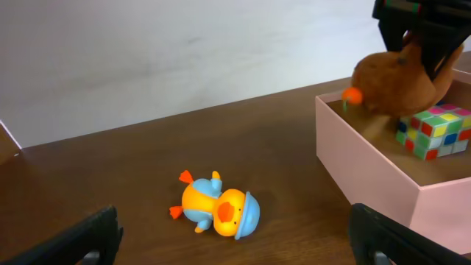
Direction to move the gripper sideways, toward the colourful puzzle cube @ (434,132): right.
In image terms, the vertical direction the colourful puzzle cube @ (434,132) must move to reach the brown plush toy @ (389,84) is up.
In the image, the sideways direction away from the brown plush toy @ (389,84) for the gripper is left.
